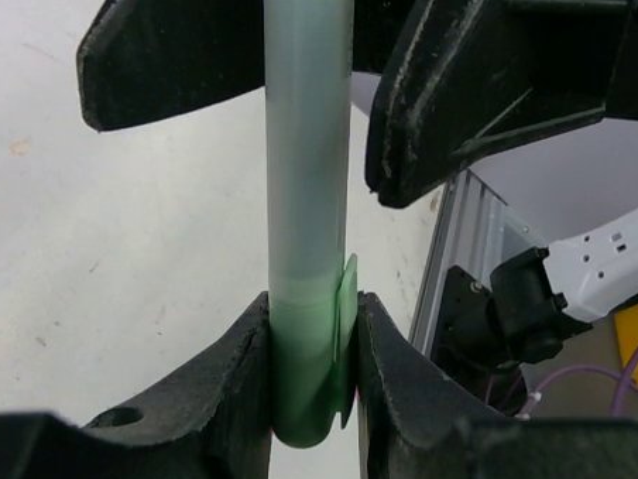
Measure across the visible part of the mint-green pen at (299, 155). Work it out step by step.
True size ≈ 1.5 cm
Edges: (267, 155), (347, 155)
Apparent size = 347 − 267 = 80 px
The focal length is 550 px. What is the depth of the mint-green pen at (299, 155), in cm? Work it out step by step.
Distance from the camera = focal length × true size ÷ apparent size = 550 × 1.5 ÷ 80 = 10.3 cm
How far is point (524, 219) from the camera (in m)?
0.833
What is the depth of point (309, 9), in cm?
9.0
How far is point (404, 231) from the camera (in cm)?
63.4
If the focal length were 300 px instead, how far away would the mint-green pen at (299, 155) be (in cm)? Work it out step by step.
Distance from the camera = focal length × true size ÷ apparent size = 300 × 1.5 ÷ 80 = 5.6 cm
